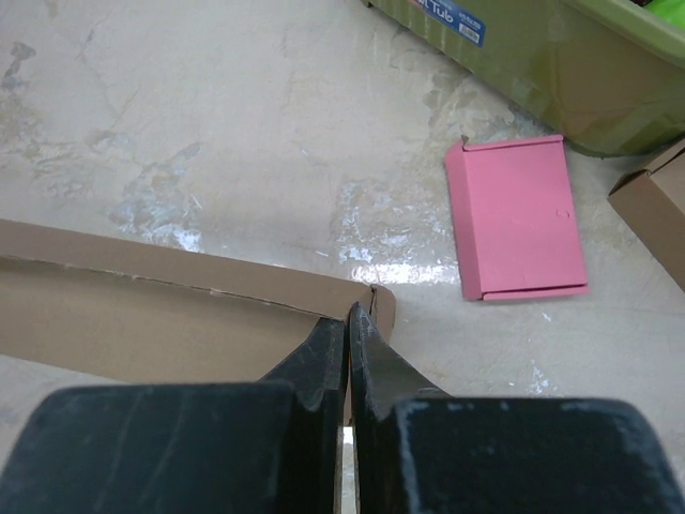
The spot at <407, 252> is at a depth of 36.8 centimetres.
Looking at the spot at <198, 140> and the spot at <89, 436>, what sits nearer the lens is the spot at <89, 436>.
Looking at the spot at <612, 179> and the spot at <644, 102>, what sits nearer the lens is the spot at <644, 102>.
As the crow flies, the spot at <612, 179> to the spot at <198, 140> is 38.0 centimetres.
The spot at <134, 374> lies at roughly 18.8 centimetres from the camera.
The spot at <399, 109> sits 39.0 centimetres from the camera.
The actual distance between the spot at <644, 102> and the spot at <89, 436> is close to 32.1 centimetres.
